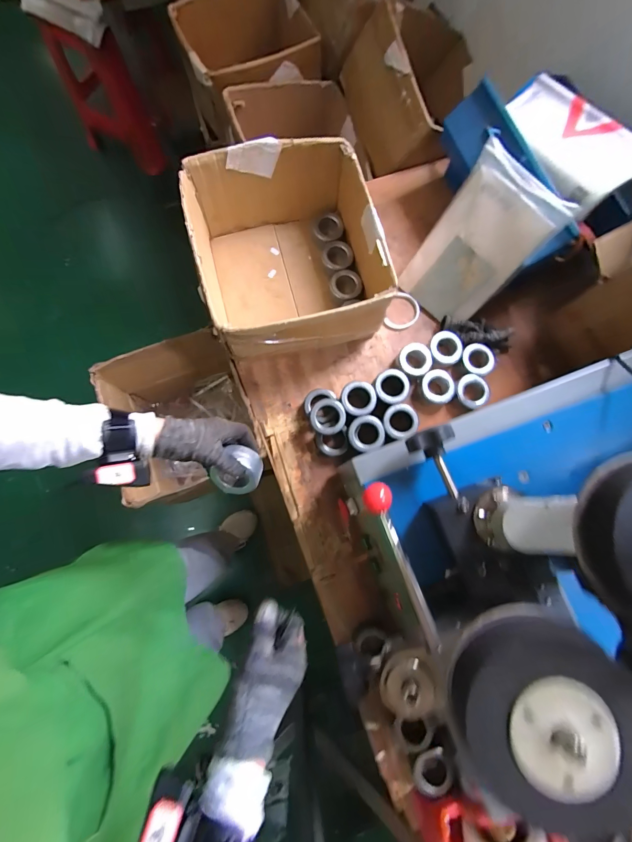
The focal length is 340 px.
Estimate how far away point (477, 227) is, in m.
0.659
